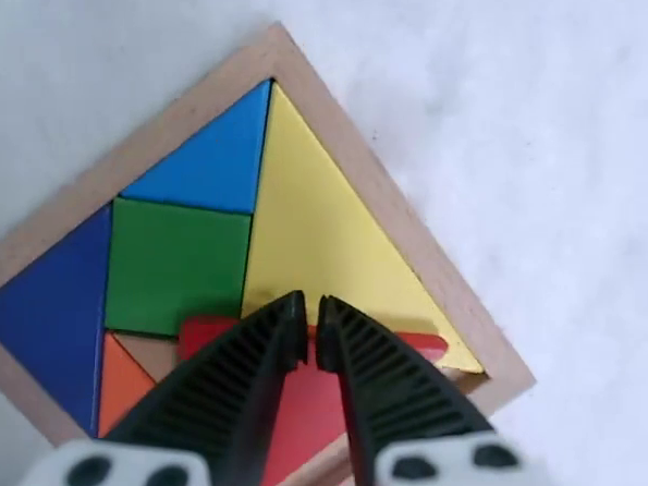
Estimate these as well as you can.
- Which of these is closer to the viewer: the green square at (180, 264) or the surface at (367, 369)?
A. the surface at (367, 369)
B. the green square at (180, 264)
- A
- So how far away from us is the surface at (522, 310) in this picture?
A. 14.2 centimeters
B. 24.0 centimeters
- A
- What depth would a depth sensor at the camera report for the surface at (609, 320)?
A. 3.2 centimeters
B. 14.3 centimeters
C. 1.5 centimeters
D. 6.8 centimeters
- B
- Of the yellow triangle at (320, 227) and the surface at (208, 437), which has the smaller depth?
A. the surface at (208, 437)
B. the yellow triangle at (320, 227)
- A
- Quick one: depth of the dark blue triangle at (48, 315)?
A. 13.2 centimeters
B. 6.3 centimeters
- A
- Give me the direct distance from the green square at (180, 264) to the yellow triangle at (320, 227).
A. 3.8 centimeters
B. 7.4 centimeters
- A
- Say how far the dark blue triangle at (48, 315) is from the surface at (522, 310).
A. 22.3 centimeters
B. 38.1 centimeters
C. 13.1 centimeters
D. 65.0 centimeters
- C
